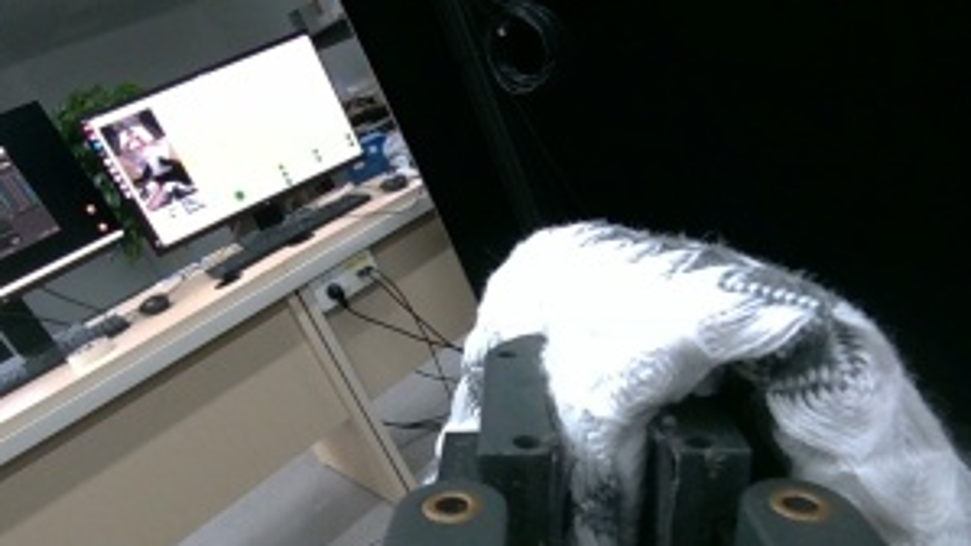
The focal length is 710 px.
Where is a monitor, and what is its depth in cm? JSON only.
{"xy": [225, 138], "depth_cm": 179.6}
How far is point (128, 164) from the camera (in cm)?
170.7
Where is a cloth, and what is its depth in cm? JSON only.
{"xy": [657, 307], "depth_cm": 8.6}
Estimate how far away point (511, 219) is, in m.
1.556
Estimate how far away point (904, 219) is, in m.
1.075
